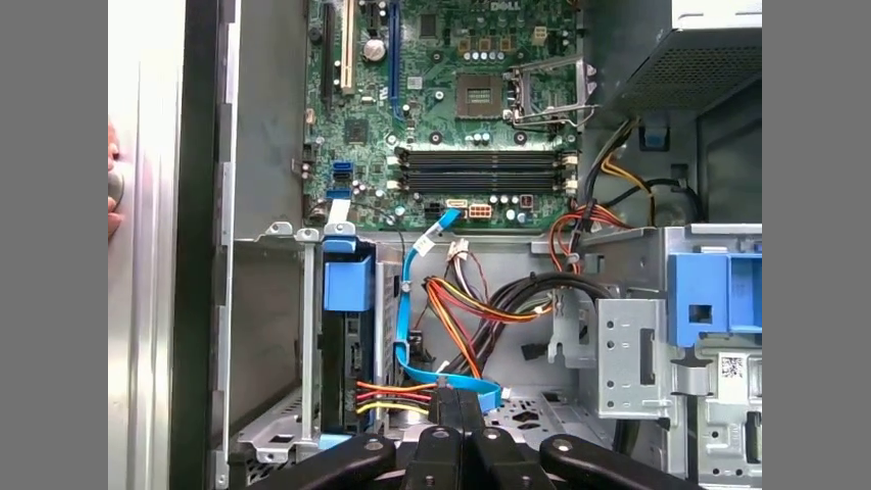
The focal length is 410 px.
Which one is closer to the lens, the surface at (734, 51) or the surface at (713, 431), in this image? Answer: the surface at (713, 431)
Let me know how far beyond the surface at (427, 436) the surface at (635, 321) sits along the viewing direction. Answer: 9.3 centimetres
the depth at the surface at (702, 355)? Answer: 20.2 centimetres
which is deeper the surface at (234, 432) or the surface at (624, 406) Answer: the surface at (234, 432)
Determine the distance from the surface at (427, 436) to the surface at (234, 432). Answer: 18.0 centimetres
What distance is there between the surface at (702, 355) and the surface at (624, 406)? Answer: 4.7 centimetres
